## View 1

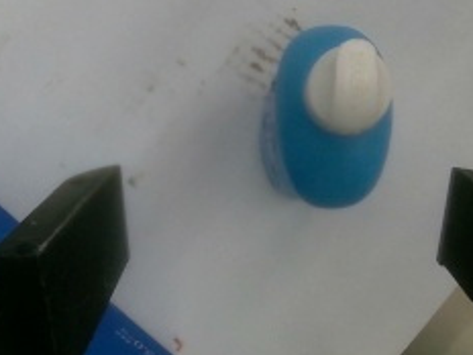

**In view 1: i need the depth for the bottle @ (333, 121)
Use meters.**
0.17

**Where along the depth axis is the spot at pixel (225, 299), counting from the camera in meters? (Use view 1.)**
0.36

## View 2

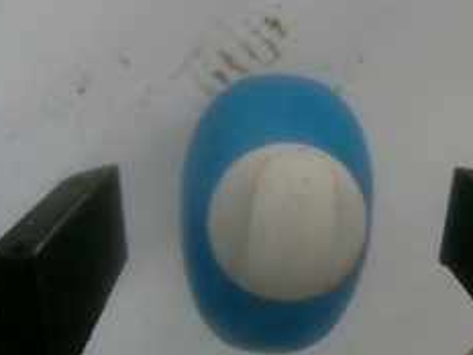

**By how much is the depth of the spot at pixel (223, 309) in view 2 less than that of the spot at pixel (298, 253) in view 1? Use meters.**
0.24

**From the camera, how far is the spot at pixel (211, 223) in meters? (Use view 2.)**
0.09

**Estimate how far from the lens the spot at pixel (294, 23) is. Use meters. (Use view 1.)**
0.35

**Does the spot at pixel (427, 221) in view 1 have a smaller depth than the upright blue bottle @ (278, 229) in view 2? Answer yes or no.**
No

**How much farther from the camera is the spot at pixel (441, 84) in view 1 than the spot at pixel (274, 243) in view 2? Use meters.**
0.27

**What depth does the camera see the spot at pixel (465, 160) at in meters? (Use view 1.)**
0.35

